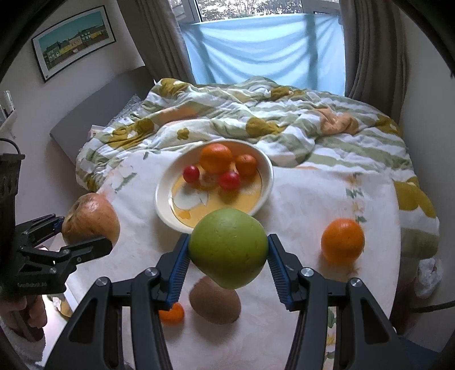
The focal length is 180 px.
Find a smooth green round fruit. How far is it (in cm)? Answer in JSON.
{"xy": [228, 247], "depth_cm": 9.2}
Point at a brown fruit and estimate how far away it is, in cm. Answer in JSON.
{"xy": [92, 217], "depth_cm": 12.4}
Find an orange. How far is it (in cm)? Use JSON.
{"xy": [343, 238], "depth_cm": 16.1}
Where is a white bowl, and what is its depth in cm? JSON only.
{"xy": [237, 147], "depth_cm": 32.2}
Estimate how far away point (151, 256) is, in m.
0.247
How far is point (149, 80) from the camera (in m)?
1.324
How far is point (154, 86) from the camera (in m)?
0.995
